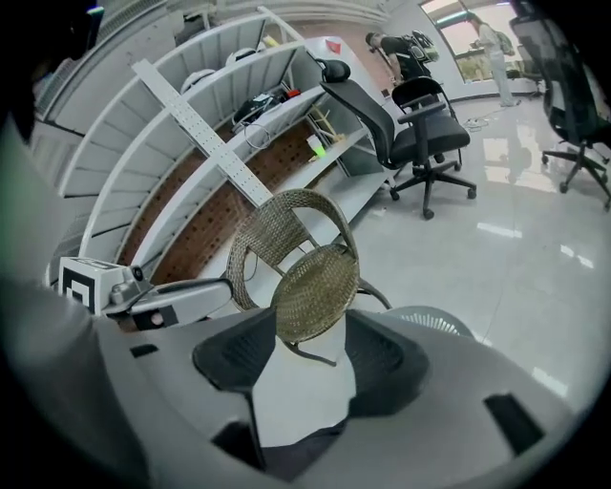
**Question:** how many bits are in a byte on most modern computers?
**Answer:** eight bits

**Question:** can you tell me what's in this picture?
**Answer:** a fisheye view of a room with a woven chair in front of the gripper, white shelves on the left, black office chairs and a couple of people in the background.

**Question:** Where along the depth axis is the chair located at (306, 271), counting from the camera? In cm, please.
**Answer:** 61.0 cm.

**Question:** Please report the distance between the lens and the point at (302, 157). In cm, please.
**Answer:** 142.4 cm.

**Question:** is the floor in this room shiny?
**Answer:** yes, it's shiny

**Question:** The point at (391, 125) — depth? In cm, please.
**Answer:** 79.1 cm.

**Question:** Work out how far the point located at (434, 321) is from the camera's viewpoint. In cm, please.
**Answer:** 32.0 cm.

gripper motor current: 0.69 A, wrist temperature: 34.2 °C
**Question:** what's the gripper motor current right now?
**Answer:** 0.69 A

